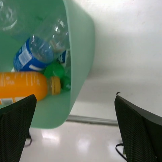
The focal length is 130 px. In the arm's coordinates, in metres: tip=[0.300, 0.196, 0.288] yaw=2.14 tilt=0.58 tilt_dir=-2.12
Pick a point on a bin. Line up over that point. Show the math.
Bin: pixel (82, 50)
Where the gripper would land: (103, 56)
Error right in the picture ≈ -0.015 m
Error up in the picture ≈ 0.042 m
Picture right, in the arm's axes = (cos(yaw), sin(yaw)) = (cos(2.14), sin(2.14)) = (-0.539, 0.842)
Picture up, in the arm's axes = (-sin(yaw), cos(yaw)) = (-0.842, -0.539)
Move = error right × picture right + error up × picture up = -0.015 × (-0.539, 0.842) + 0.042 × (-0.842, -0.539) = (-0.027, -0.035) m
New position = tip + move = (0.300, 0.196) + (-0.027, -0.035) = (0.273, 0.161) m
Distance to move = √((-0.027)² + (-0.035)²) = 0.044 m
Lined up before moving (within 0.02 m)? 0.044 ≥ 0.02, so no
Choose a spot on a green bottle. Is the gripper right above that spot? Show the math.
Green bottle: pixel (57, 72)
Where the gripper would land: (103, 56)
Error right in the picture ≈ -0.096 m
Error up in the picture ≈ -0.023 m
Picture right, in the arm's axes = (cos(yaw), sin(yaw)) = (cos(2.14), sin(2.14)) = (-0.539, 0.842)
Picture up, in the arm's axes = (-sin(yaw), cos(yaw)) = (-0.842, -0.539)
Move = error right × picture right + error up × picture up = -0.096 × (-0.539, 0.842) + (-0.023) × (-0.842, -0.539) = (0.071, -0.068) m
New position = tip + move = (0.300, 0.196) + (0.071, -0.068) = (0.371, 0.128) m
Distance to move = √(0.071² + (-0.068)²) = 0.098 m
Lined up (within 0.02 m)? 0.098 ≥ 0.02, so no
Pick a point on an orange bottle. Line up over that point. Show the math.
Orange bottle: pixel (20, 86)
Where the gripper would land: (103, 56)
Error right in the picture ≈ -0.126 m
Error up in the picture ≈ -0.025 m
Picture right, in the arm's axes = (cos(yaw), sin(yaw)) = (cos(2.14), sin(2.14)) = (-0.539, 0.842)
Picture up, in the arm's axes = (-sin(yaw), cos(yaw)) = (-0.842, -0.539)
Move = error right × picture right + error up × picture up = -0.126 × (-0.539, 0.842) + (-0.025) × (-0.842, -0.539) = (0.089, -0.093) m
New position = tip + move = (0.300, 0.196) + (0.089, -0.093) = (0.389, 0.103) m
Distance to move = √(0.089² + (-0.093)²) = 0.129 m
Lined up before moving (within 0.02 m)? 0.129 ≥ 0.02, so no
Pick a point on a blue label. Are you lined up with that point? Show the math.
Blue label: pixel (25, 58)
Where the gripper would land: (103, 56)
Error right in the picture ≈ -0.133 m
Error up in the picture ≈ 0.021 m
Picture right, in the arm's axes = (cos(yaw), sin(yaw)) = (cos(2.14), sin(2.14)) = (-0.539, 0.842)
Picture up, in the arm's axes = (-sin(yaw), cos(yaw)) = (-0.842, -0.539)
Move = error right × picture right + error up × picture up = -0.133 × (-0.539, 0.842) + 0.021 × (-0.842, -0.539) = (0.054, -0.123) m
New position = tip + move = (0.300, 0.196) + (0.054, -0.123) = (0.354, 0.073) m
Distance to move = √(0.054² + (-0.123)²) = 0.134 m
Lined up (within 0.02 m)? 0.134 ≥ 0.02, so no
